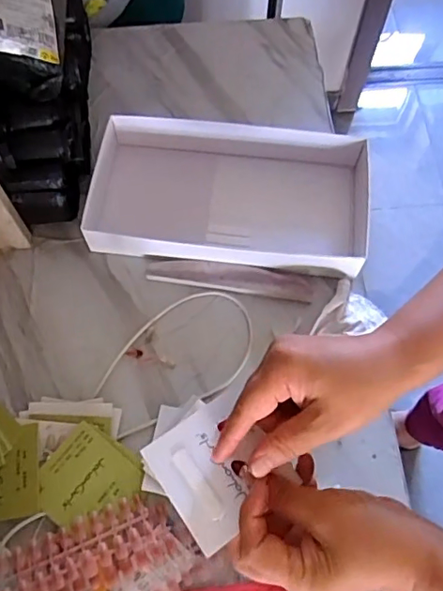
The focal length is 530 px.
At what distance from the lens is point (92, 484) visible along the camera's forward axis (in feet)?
1.590

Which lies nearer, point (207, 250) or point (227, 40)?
point (207, 250)

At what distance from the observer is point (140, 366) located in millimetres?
541

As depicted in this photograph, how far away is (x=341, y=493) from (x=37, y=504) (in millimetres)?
278

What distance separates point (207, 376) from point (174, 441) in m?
0.170

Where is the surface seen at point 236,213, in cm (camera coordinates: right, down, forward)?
(1.5, -9.6, 61.5)

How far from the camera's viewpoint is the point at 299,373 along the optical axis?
0.332 m

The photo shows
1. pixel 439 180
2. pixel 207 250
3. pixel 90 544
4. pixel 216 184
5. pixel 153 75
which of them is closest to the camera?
pixel 90 544

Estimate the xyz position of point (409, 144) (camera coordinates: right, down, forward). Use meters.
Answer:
(0.524, -0.425, 1.510)

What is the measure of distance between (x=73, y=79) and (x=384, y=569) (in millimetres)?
578

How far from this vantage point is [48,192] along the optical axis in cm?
54.0

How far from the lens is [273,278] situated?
57.4 centimetres

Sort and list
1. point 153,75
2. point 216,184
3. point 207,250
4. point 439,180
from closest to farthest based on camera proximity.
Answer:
1. point 207,250
2. point 216,184
3. point 153,75
4. point 439,180

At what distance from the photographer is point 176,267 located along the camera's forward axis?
1.885 feet

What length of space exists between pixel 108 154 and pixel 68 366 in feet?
0.812

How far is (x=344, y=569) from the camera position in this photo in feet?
1.045

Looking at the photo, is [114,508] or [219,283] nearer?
[114,508]

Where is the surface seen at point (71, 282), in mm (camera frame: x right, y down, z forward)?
(-167, -15, 588)

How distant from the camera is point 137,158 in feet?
2.092

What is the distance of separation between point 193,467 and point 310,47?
58.9 cm

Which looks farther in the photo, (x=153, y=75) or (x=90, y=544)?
(x=153, y=75)

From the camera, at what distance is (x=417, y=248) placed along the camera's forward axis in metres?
1.527

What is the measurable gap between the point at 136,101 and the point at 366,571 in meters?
0.597
